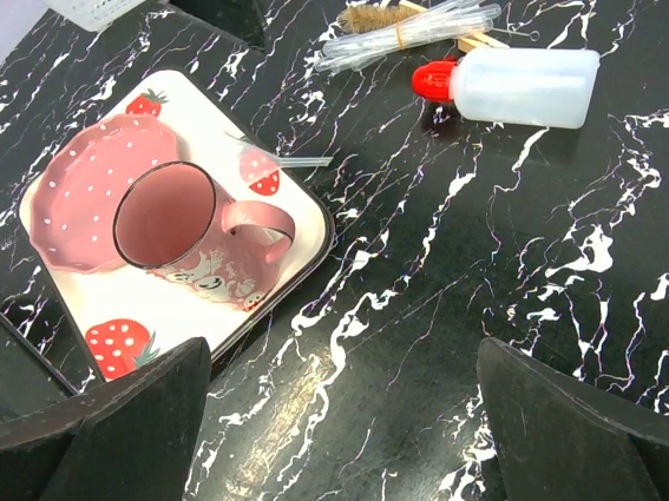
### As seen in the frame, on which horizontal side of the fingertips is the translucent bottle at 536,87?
right

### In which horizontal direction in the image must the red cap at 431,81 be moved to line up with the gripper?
left

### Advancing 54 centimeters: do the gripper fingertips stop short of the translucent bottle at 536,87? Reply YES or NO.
NO

